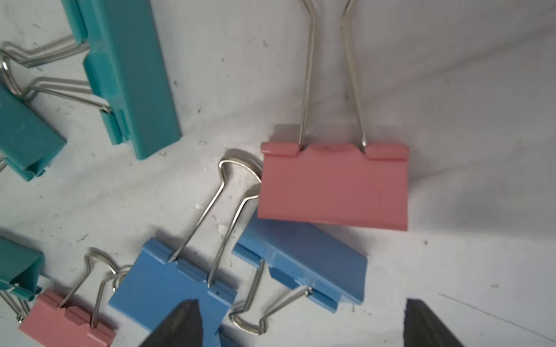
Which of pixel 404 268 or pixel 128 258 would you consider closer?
pixel 404 268

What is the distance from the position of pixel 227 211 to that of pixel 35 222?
0.396 feet

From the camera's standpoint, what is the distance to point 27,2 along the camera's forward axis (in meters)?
0.12

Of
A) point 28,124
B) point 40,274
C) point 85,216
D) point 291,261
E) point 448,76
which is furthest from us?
point 40,274

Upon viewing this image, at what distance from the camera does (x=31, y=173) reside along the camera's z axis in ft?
0.48

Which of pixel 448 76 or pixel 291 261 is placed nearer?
pixel 448 76

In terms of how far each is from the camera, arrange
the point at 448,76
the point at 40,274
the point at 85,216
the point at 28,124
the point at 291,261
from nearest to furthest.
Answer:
1. the point at 448,76
2. the point at 291,261
3. the point at 28,124
4. the point at 85,216
5. the point at 40,274

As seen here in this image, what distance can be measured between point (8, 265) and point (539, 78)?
0.851 ft

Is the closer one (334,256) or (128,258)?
(334,256)

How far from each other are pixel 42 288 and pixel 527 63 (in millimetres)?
266

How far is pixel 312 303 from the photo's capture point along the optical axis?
0.14 meters

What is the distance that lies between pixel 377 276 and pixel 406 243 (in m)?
0.02

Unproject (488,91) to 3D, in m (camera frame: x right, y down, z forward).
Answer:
(0.063, -0.023, 0.082)

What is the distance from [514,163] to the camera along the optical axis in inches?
3.49

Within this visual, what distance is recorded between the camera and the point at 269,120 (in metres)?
0.11

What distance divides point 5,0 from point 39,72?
2.6 centimetres

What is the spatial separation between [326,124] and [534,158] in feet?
0.22

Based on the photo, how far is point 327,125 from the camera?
10.2 centimetres

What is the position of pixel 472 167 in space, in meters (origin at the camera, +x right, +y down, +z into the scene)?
(0.065, -0.002, 0.093)

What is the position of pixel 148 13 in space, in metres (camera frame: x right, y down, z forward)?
(-0.043, -0.051, 0.100)

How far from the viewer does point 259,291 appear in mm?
151

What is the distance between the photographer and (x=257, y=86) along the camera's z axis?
103mm

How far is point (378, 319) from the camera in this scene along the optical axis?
13.7cm
